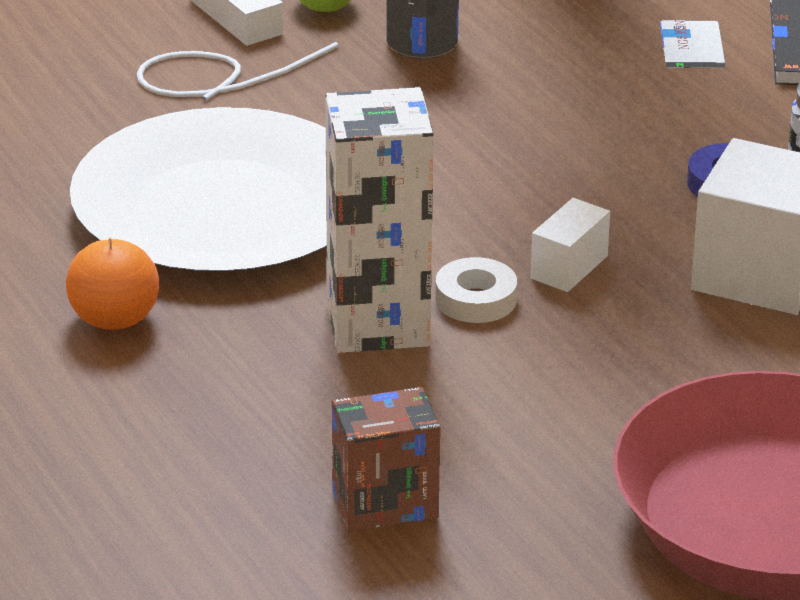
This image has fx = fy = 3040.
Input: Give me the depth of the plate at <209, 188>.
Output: Roughly 2.59 metres.
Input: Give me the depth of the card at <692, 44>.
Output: Roughly 2.80 metres.
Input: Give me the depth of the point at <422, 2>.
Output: Roughly 2.74 metres.
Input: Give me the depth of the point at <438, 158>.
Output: Roughly 2.64 metres.
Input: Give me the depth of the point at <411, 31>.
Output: Roughly 2.76 metres.
